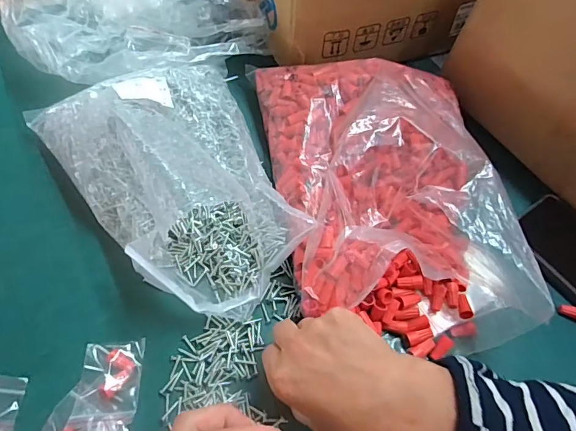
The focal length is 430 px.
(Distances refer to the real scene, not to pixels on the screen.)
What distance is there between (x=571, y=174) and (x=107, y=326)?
46.6cm

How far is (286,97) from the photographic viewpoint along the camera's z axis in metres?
0.458

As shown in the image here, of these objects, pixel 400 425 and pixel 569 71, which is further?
pixel 569 71

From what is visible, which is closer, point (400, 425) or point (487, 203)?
point (400, 425)

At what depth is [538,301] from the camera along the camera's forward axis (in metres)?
0.324

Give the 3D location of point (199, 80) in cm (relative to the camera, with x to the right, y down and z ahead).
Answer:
(-9.0, -13.7, 44.1)

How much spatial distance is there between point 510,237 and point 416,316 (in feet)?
0.335

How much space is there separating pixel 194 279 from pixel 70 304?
0.360ft

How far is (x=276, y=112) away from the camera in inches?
17.89

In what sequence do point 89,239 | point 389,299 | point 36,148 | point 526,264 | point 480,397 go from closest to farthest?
point 480,397, point 526,264, point 389,299, point 89,239, point 36,148

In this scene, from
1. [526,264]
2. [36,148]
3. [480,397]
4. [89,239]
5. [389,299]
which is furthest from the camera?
[36,148]

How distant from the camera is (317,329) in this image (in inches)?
11.77

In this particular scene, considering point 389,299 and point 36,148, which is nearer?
point 389,299

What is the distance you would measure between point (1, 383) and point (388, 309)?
0.317m

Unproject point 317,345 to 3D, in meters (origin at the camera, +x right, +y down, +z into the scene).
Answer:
(0.020, 0.087, 0.290)

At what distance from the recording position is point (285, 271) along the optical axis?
404mm

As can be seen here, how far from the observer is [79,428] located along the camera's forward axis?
1.062 feet

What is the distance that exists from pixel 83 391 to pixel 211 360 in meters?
0.101

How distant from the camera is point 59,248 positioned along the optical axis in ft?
1.351

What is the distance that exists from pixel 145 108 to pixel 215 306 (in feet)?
0.589

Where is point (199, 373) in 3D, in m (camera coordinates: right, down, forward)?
(-0.072, 0.129, 0.355)

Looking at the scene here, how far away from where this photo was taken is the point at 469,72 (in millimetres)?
488

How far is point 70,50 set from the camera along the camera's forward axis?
1.518ft
